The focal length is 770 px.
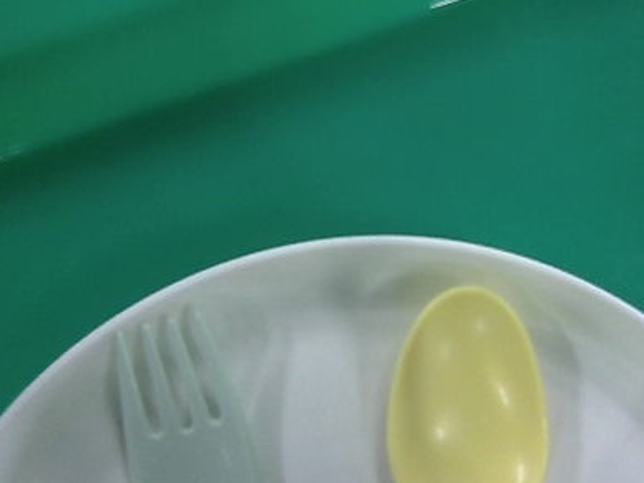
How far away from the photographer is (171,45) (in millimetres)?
155

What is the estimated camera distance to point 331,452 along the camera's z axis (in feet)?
0.529

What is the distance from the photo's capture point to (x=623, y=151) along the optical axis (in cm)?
16.7

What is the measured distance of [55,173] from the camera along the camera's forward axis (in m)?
0.171

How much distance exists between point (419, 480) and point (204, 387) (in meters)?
0.046

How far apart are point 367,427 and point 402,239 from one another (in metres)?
0.041

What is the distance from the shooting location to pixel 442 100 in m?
0.169

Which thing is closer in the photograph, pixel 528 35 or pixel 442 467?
pixel 442 467

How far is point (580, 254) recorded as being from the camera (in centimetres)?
16.6

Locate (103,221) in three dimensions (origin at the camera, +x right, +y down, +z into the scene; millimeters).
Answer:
(-47, -4, 171)

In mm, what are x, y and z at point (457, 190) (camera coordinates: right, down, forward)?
(30, -11, 168)

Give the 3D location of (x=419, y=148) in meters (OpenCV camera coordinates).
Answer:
(0.021, -0.021, 0.169)

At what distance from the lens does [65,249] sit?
17.1 cm

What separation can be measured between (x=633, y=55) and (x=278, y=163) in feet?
0.275

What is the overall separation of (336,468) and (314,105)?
0.254 ft

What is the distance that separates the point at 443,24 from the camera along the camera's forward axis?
0.555 feet

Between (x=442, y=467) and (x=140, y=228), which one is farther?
(x=140, y=228)

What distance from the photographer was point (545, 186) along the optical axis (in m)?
0.167

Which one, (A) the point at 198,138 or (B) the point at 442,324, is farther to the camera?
(A) the point at 198,138

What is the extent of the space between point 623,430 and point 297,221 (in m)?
0.082

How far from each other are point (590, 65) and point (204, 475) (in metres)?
0.120
